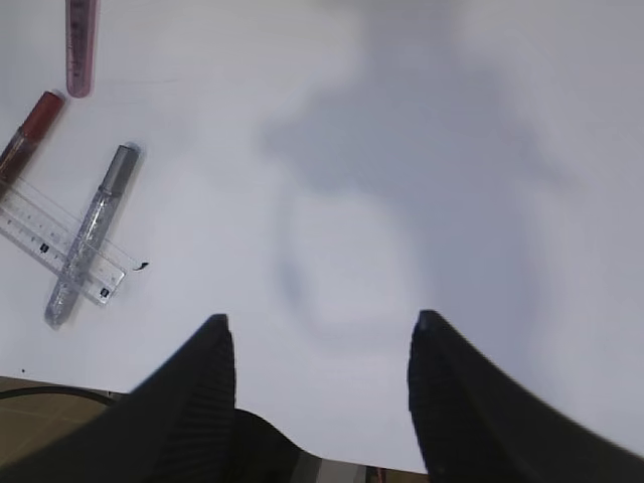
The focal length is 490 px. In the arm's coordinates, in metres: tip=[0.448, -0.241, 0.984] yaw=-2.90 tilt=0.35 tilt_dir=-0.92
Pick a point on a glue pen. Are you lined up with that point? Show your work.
Glue pen: at (97, 220)
Spot straight below the gripper: (357, 229)
Error right in the picture ≈ -0.168 m
Error up in the picture ≈ 0.005 m
Picture right, in the arm's axes = (cos(yaw), sin(yaw)) = (cos(-2.90), sin(-2.90)) = (-0.971, -0.239)
Picture up, in the arm's axes = (-sin(yaw), cos(yaw)) = (0.239, -0.971)
Move = error right · picture right + error up · picture up = -0.168 · (-0.971, -0.239) + 0.005 · (0.239, -0.971) = (0.164, 0.035) m
Goal = tip + move = (0.448, -0.241) + (0.164, 0.035) = (0.612, -0.206) m
Distance to move = √(0.164² + 0.035²) = 0.168 m
Lined up (within 0.02 m)? 0.168 ≥ 0.02, so no
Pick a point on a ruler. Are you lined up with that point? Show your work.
Ruler: at (43, 235)
Spot straight below the gripper: (357, 229)
Error right in the picture ≈ -0.206 m
Error up in the picture ≈ -0.006 m
Picture right, in the arm's axes = (cos(yaw), sin(yaw)) = (cos(-2.90), sin(-2.90)) = (-0.971, -0.239)
Picture up, in the arm's axes = (-sin(yaw), cos(yaw)) = (0.239, -0.971)
Move = error right · picture right + error up · picture up = -0.206 · (-0.971, -0.239) + (-0.006) · (0.239, -0.971) = (0.199, 0.055) m
Goal = tip + move = (0.448, -0.241) + (0.199, 0.055) = (0.647, -0.186) m
Distance to move = √(0.199² + 0.055²) = 0.206 m
Lined up (within 0.02 m)? 0.206 ≥ 0.02, so no
